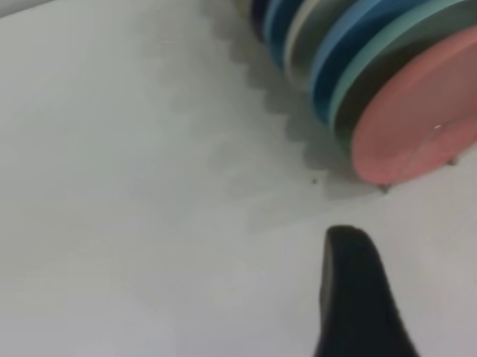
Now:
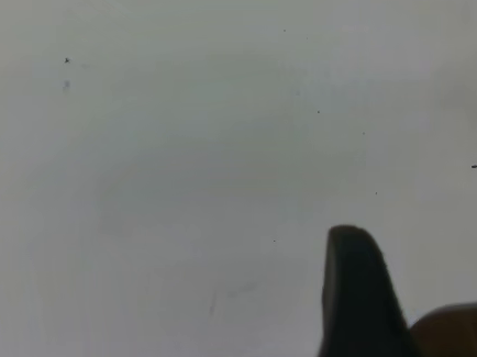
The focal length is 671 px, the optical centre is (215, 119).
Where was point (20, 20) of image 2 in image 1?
out of view
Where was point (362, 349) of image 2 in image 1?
on the gripper
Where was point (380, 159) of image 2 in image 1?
out of view
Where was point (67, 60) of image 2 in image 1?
out of view
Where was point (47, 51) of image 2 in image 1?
out of view
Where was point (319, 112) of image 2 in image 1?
out of view
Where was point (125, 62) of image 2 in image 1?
out of view
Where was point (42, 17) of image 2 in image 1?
out of view
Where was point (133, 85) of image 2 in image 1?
out of view
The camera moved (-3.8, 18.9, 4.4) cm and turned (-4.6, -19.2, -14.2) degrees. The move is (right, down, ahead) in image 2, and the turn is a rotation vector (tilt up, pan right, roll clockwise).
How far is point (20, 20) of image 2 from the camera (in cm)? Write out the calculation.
In image 1: out of view, so can't triangulate
Depth: about 39.8 cm
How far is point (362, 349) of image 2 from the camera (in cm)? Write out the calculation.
In image 1: it moves with the camera, so can't triangulate
Depth: about 8.7 cm
